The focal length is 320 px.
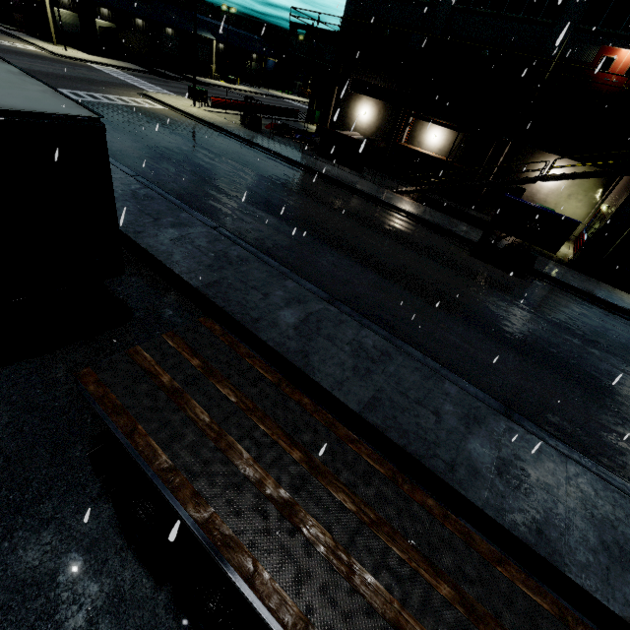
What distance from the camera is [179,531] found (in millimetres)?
3684

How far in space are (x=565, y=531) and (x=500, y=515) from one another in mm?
1148

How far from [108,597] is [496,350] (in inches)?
393

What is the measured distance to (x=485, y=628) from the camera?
9.87 feet

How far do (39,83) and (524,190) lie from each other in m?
27.7

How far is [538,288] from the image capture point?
14242 mm

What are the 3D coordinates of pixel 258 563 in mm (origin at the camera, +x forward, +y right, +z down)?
(2984, -536, 2355)

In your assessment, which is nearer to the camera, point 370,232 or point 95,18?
point 370,232

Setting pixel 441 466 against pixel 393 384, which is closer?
pixel 441 466

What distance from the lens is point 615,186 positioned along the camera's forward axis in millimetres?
20609

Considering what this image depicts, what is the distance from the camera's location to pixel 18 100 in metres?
4.58

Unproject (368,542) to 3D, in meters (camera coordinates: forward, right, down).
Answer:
(3.36, 0.57, 2.43)

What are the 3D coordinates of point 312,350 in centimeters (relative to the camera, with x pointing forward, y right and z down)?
(716, -6, 82)

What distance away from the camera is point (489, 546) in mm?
3605

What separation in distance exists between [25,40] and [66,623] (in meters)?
58.5

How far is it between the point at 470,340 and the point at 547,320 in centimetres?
475

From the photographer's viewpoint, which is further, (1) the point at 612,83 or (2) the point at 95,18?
(2) the point at 95,18

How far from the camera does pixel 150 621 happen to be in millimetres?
3645

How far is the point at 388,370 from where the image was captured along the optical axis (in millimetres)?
7242

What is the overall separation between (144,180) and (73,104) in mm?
8094

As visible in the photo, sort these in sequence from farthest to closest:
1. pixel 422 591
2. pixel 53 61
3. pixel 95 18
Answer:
pixel 95 18, pixel 53 61, pixel 422 591

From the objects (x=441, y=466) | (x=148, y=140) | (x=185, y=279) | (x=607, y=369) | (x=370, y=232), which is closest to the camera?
(x=441, y=466)

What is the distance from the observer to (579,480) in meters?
6.08
